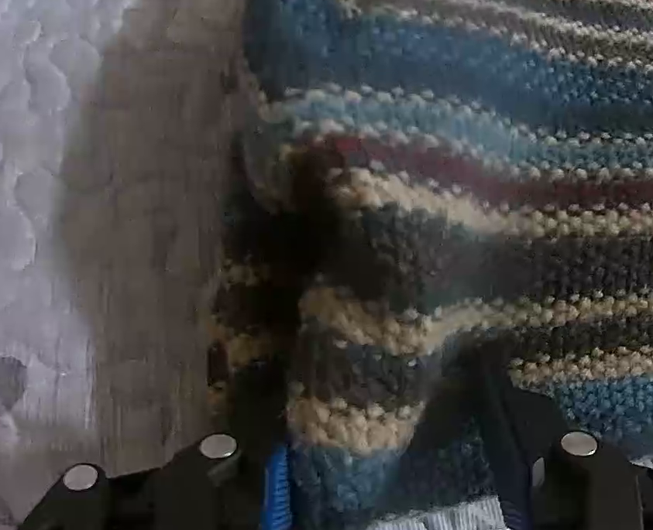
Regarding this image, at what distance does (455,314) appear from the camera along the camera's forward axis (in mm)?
106

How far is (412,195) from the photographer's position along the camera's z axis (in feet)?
0.321

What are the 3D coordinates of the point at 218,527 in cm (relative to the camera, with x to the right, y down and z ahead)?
(-1.8, 4.0, 6.4)

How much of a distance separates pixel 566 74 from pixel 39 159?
18.5 centimetres

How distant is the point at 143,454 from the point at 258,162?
90 millimetres

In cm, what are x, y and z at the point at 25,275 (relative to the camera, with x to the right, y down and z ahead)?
(-10.1, 0.5, 13.5)

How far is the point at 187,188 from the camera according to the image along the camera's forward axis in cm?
16.0

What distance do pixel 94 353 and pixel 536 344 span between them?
0.127 meters

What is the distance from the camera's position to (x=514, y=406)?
89mm

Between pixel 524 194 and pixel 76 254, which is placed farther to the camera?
pixel 76 254

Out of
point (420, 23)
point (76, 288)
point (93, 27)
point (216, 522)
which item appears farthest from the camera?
point (93, 27)

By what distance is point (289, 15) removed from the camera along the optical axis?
10.9 cm

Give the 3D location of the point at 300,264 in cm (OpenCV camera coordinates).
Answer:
(-0.6, 0.0, 11.8)

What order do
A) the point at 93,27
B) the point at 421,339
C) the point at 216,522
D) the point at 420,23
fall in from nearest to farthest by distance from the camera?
1. the point at 216,522
2. the point at 421,339
3. the point at 420,23
4. the point at 93,27

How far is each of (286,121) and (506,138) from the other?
59 millimetres

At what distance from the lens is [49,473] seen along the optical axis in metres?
0.116

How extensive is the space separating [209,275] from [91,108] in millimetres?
84

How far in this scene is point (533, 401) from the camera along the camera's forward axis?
0.292 feet

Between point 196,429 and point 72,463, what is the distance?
4.2 cm

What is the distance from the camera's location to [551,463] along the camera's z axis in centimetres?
7.2

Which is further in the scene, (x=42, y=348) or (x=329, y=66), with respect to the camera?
(x=42, y=348)

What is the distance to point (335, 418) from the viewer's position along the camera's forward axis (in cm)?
9.0

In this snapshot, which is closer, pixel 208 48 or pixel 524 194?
pixel 524 194
